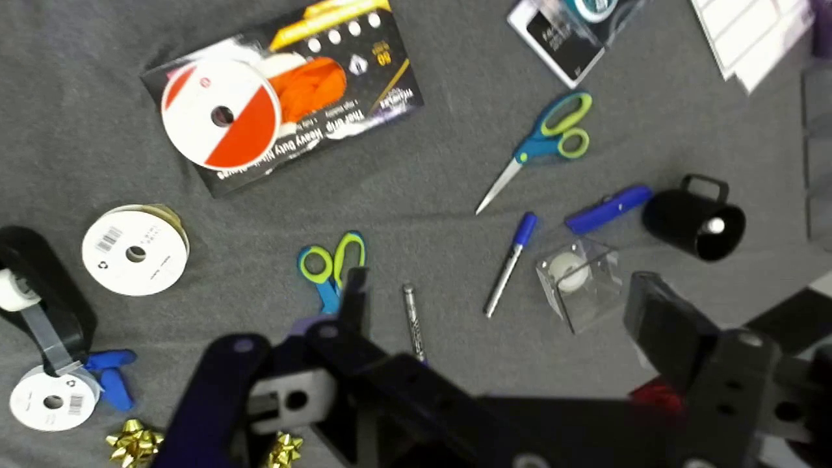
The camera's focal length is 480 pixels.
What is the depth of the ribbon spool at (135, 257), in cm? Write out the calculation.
Physical span: about 10.3 cm
Opposite edges: (135, 205), (135, 296)
Apparent span = 296 - 205 = 91 px
Depth = focal length * physical span / apparent span = 480 * 10.3 / 91 = 54.3 cm
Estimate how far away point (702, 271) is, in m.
0.800
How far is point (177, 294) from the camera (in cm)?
56.6
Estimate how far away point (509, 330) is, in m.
0.729
